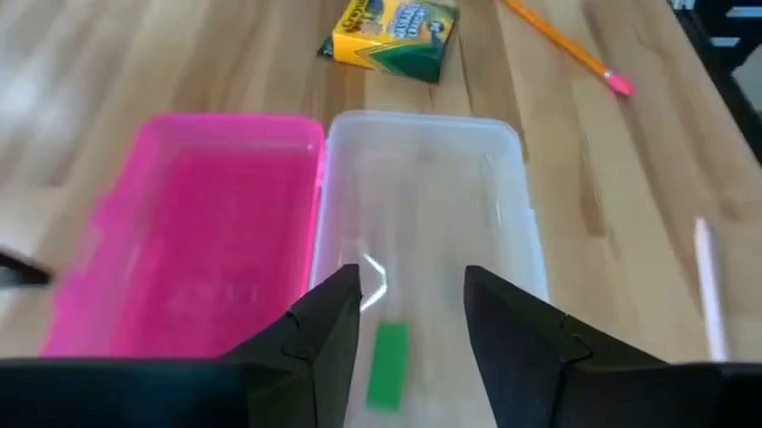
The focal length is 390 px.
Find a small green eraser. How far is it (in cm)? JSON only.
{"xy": [387, 362], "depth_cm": 22.1}
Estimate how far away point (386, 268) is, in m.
0.256
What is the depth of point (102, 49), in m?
0.359
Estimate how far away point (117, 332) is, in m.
0.234
